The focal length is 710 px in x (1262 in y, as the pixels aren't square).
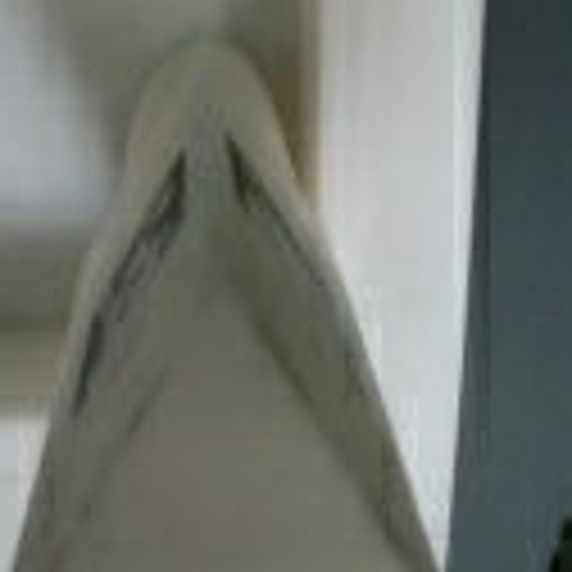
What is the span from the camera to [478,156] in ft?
0.52

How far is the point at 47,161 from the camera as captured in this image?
14.4 cm

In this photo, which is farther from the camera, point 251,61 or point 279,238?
point 251,61

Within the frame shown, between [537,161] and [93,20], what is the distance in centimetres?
9.5

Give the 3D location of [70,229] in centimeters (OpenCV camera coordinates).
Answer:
(-4.5, -0.7, 14.7)

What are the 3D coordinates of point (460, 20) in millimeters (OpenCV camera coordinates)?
(29, -25, 123)

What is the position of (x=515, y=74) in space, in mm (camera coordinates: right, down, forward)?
(48, -25, 155)

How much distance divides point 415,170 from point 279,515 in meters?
0.07

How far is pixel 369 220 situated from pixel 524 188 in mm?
49

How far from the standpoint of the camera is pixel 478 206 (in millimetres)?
160

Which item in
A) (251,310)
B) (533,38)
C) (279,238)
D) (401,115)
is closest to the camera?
(251,310)

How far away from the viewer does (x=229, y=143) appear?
98 millimetres

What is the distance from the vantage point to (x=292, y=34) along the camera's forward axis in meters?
0.14

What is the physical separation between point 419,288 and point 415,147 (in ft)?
0.05

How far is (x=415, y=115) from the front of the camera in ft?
0.41

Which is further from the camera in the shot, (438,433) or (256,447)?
(438,433)

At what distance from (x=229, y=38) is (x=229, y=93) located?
0.03 m

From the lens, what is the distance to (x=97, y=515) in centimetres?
6.2

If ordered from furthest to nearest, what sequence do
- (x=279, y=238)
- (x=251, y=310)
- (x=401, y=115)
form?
(x=401, y=115), (x=279, y=238), (x=251, y=310)

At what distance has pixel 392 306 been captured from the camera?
0.435ft

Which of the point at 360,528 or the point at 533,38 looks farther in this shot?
the point at 533,38

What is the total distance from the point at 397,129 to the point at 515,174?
4.5cm

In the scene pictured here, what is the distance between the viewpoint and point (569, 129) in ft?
0.52
